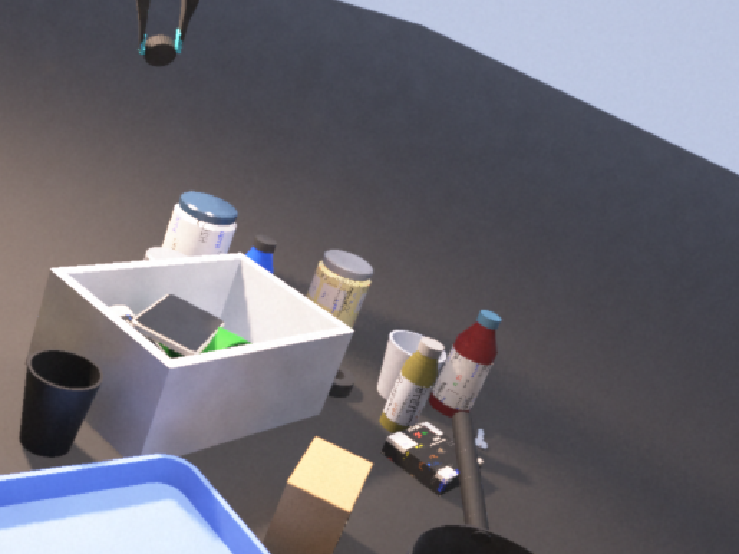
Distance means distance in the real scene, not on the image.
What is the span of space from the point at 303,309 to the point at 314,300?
0.656 ft

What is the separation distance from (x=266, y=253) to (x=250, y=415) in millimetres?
288

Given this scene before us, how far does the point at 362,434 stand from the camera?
1176 mm

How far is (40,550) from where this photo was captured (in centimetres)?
77.9

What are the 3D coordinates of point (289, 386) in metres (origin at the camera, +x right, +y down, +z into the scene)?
(-0.092, 0.126, 1.090)

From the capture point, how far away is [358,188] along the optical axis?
223.0 centimetres

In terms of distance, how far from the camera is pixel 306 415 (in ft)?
3.794

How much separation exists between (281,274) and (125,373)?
641 mm

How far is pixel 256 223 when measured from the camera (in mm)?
1746

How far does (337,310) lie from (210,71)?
168.8cm

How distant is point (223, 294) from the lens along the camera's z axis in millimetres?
1232

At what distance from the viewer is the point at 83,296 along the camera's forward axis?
963 millimetres

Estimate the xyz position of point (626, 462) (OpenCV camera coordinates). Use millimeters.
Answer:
(363, 264, 1392)

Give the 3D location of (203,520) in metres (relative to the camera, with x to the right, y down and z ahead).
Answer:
(-0.158, 0.232, 0.899)

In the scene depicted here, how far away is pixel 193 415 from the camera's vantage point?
3.173 feet

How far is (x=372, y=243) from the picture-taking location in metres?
1.892
